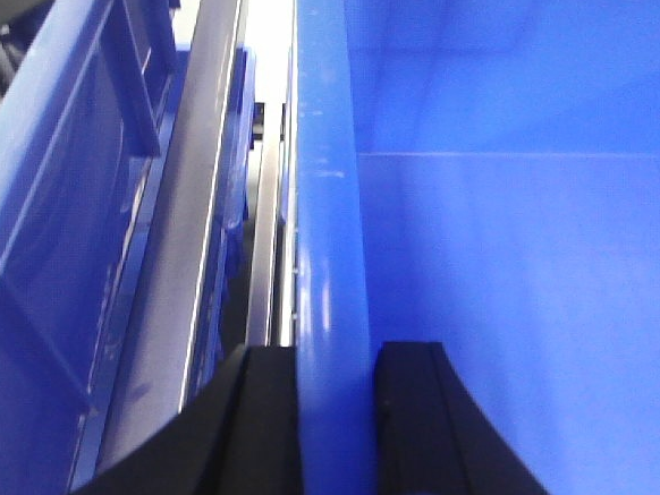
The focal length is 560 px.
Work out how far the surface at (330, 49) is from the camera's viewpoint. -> Its depth is about 0.147 m.
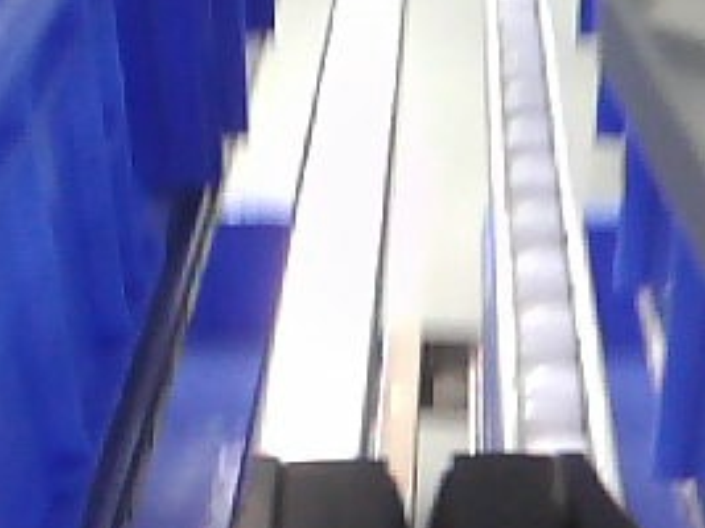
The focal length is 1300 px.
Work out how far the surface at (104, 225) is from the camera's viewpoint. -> Its depth is about 0.439 m.
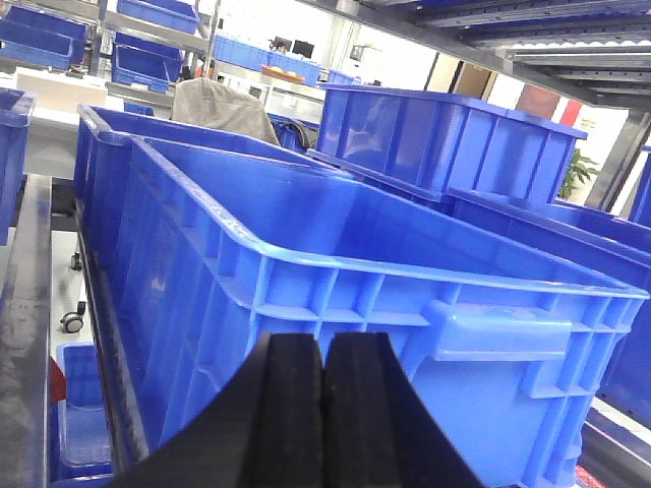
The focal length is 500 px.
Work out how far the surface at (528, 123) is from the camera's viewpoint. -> Its depth is about 0.877 m.
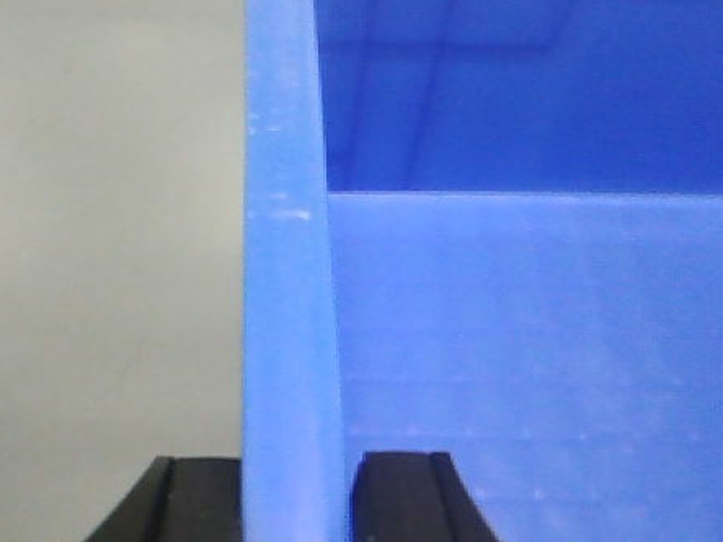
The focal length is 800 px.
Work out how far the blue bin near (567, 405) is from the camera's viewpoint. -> Its depth is about 0.313 m.
